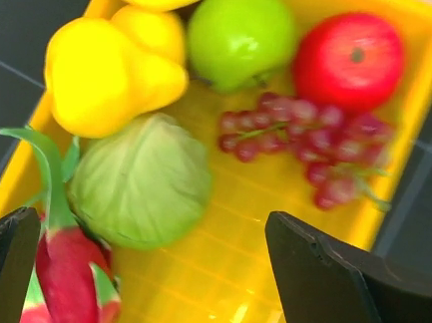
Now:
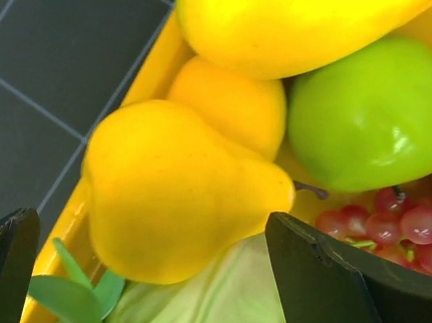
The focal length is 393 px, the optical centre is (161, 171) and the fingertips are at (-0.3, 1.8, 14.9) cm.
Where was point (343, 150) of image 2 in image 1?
[221, 52]
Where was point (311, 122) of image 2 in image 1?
[200, 38]
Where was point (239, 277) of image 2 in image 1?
[156, 135]
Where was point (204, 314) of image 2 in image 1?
[132, 156]
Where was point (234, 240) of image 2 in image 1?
[151, 109]
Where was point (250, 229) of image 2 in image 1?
[160, 100]
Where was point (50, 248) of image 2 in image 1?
[24, 145]
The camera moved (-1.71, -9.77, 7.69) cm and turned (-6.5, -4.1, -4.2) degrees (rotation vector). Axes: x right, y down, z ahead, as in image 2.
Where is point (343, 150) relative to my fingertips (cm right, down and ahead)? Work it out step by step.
Match in image 1: (221, 52)
Lens distortion: small
Without the rotation = (221, 52) rotated by (6.5, 4.1, 4.2) degrees = (264, 5)
Disparity in y = 5 - 150 = -145 px
Pixels from centre = 5 - 171 = -166 px
Depth = (focal length * move down - pixels from centre * move ahead) / disparity = (393 * (-9.77) - (-166) * 7.69) / (-145) = (-3839.61 - (-1276.54)) / (-145) = -2563.07 / (-145) = 17.7 cm
Right of the camera = (x - centre x) * depth / focal length = (343 - 161) * 17.7 / 393 = 8.2 cm
Down from the camera = (y - centre y) * depth / focal length = (150 - 171) * 17.7 / 393 = -0.9 cm
From the fingertips = (right, down, depth) - fingertips = (8.2, -0.9, 17.7) - (-0.3, 1.8, 14.9) = (8.5, -2.7, 2.8) cm
Between the fingers? no
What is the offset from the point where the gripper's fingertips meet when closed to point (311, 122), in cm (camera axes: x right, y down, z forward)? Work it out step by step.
Match in image 1: (200, 38)
Lens distortion: small
Without the rotation = (200, 38) rotated by (6.5, 4.1, 4.2) degrees = (243, -11)
Disparity in y = -11 - 122 = -133 px
Pixels from centre = -11 - 171 = -182 px
Depth = (focal length * move down - pixels from centre * move ahead) / disparity = (393 * (-9.77) - (-182) * 7.69) / (-133) = (-3839.61 - (-1399.58)) / (-133) = -2440.03 / (-133) = 18.3 cm
Right of the camera = (x - centre x) * depth / focal length = (311 - 161) * 18.3 / 393 = 7.0 cm
Down from the camera = (y - centre y) * depth / focal length = (122 - 171) * 18.3 / 393 = -2.3 cm
From the fingertips = (right, down, depth) - fingertips = (7.0, -2.3, 18.3) - (-0.3, 1.8, 14.9) = (7.3, -4.1, 3.4) cm
Between the fingers? no
